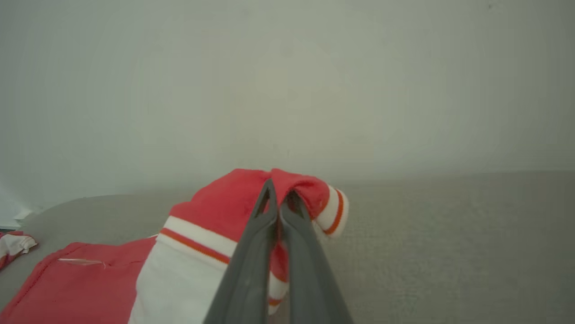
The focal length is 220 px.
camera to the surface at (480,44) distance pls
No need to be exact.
36 cm.
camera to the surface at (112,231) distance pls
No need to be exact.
35 cm.
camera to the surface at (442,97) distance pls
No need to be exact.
41 cm.
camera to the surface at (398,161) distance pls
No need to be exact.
50 cm.
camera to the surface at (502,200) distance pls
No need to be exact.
24 cm.
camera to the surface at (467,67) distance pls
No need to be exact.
38 cm.
